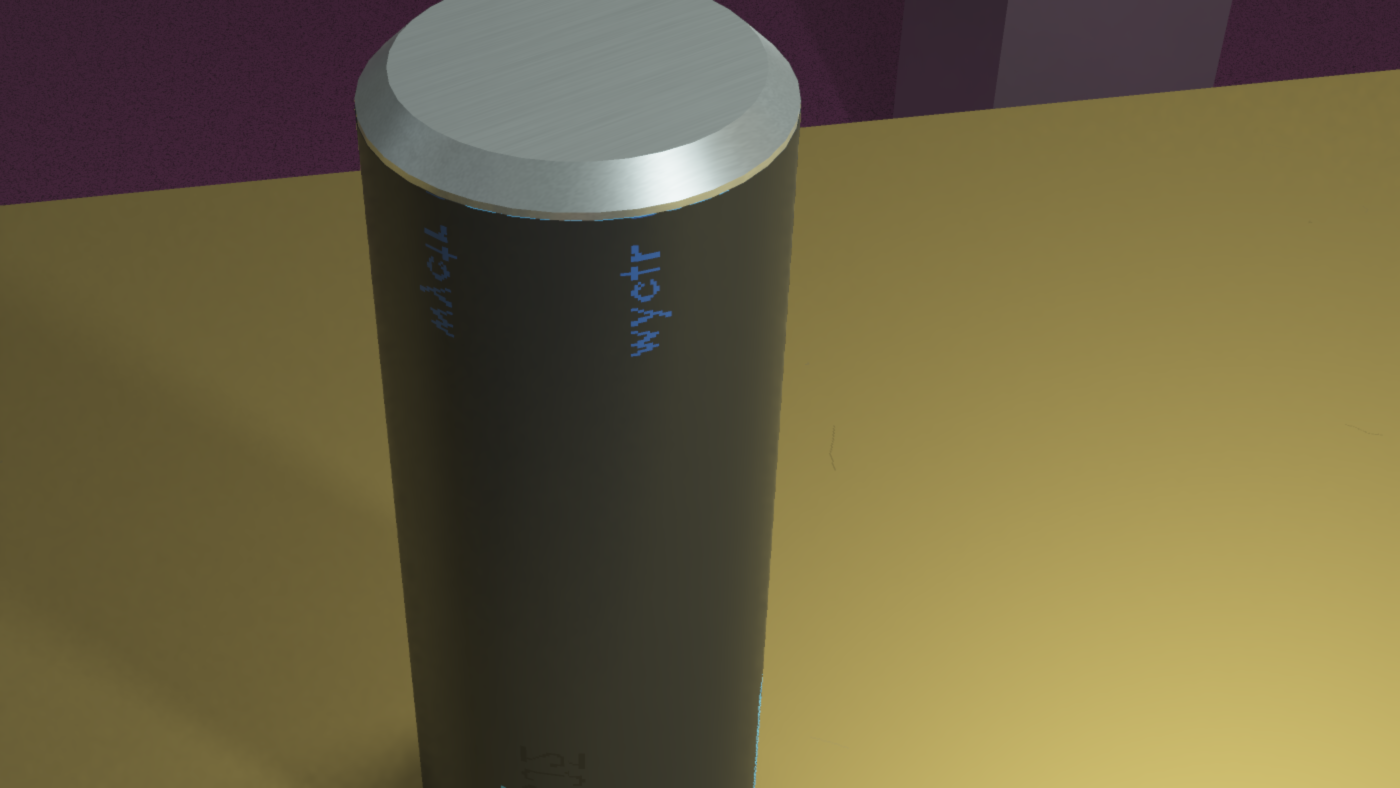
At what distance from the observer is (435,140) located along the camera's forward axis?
0.213m

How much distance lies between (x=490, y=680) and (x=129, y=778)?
3.37 inches

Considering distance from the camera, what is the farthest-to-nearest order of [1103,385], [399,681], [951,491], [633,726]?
[1103,385] > [951,491] > [399,681] > [633,726]

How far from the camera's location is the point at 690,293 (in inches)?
8.66

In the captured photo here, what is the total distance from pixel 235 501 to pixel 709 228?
0.176 m

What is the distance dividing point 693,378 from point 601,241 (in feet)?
0.082

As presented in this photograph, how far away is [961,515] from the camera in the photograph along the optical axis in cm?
36.5

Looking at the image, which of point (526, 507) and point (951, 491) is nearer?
point (526, 507)

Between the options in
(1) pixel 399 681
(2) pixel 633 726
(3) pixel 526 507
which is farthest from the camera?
(1) pixel 399 681

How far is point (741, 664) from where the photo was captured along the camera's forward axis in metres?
0.271

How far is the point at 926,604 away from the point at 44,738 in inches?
6.03

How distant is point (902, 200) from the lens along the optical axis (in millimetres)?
450

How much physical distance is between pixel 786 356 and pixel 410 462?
167 millimetres

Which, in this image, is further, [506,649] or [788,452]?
[788,452]

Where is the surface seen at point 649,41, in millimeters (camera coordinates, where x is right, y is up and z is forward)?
(-6, 42, 230)

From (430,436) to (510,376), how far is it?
1.9cm

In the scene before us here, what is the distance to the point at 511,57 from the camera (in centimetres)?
22.7

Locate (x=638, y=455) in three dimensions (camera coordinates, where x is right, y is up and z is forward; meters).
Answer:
(-0.007, -0.007, 0.232)

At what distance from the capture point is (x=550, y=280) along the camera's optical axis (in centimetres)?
21.4

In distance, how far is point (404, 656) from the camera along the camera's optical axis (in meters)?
0.333

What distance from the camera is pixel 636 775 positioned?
26.9cm

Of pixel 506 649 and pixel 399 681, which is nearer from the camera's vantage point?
pixel 506 649

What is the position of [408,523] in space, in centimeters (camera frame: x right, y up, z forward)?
(-3.9, -1.7, 25.5)
